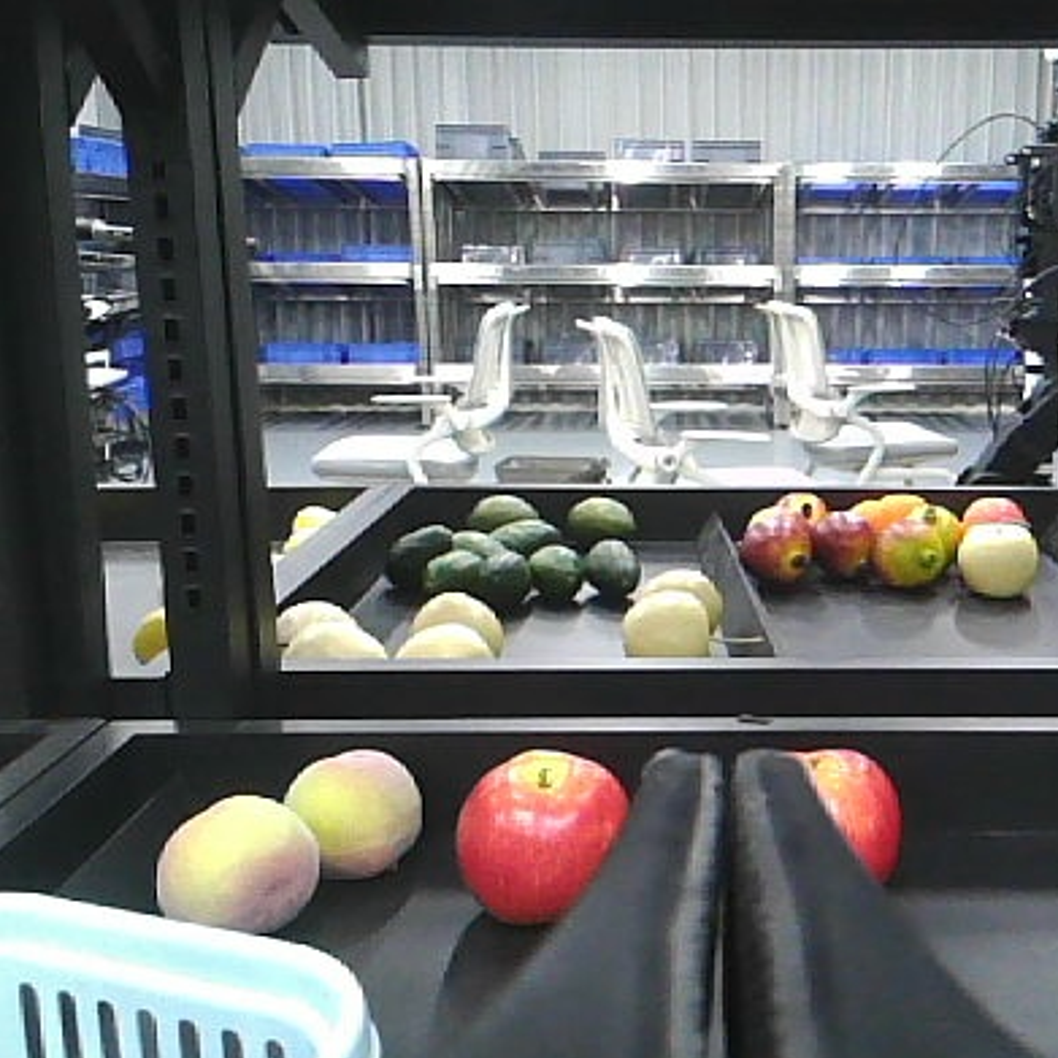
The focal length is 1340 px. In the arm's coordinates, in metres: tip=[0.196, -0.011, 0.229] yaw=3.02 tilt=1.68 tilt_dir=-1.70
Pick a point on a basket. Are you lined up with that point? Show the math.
Basket: pixel (66, 1053)
Going straight down, the gripper lands: below the image
Error right in the image ≈ -0.190 m
Error up in the image ≈ 0.255 m
Image right, in the arm's axes = (cos(yaw), sin(yaw)) = (cos(3.02), sin(3.02)) = (-0.993, 0.121)
Image up, in the arm's axes = (-sin(yaw), cos(yaw)) = (-0.121, -0.993)
Move = error right · image right + error up · image up = -0.190 · (-0.993, 0.121) + 0.255 · (-0.121, -0.993) = (0.158, -0.276) m
New position = tip + move = (0.196, -0.011) + (0.158, -0.276) = (0.354, -0.287) m
Length of the move = √(0.158² + (-0.276)²) = 0.318 m
Lined up (within 0.02 m)? 0.318 ≥ 0.02, so no
